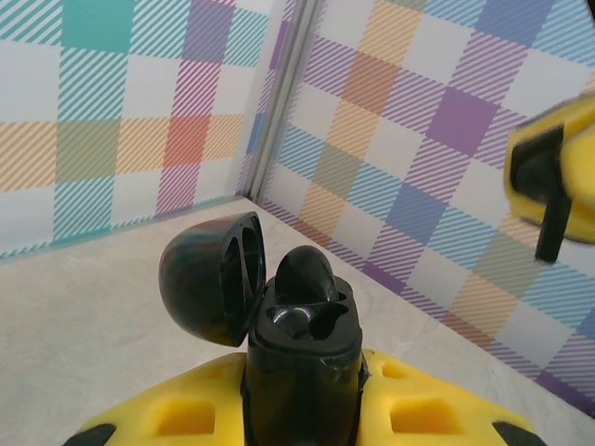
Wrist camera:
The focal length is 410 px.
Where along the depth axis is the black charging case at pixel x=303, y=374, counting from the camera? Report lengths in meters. 0.063
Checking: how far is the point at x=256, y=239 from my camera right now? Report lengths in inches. 3.8
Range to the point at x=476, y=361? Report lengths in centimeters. 62.3
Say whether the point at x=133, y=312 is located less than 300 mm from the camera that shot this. Nope.
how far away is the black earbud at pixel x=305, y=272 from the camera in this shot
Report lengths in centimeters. 8.4
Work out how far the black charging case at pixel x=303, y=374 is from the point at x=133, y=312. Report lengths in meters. 0.485
